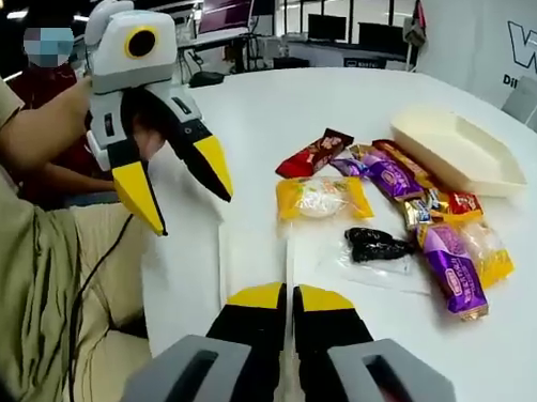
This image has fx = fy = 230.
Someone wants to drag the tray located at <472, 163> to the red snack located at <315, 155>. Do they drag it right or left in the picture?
Left.
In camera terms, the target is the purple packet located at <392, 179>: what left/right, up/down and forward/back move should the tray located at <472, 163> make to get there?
Left 16.2 centimetres, down 2.4 centimetres and back 4.6 centimetres.
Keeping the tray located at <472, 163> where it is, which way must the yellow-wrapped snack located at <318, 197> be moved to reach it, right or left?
Right.
